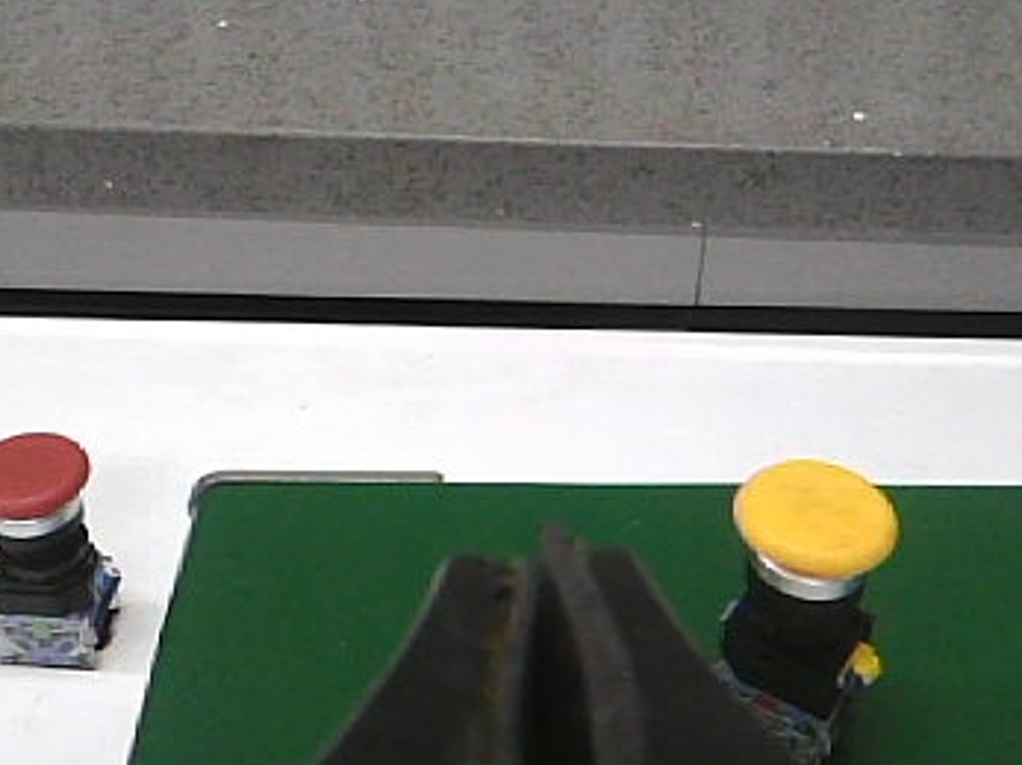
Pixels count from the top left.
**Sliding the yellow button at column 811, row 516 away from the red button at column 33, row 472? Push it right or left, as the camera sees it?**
Right.

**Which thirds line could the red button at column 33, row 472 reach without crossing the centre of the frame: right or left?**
Left.

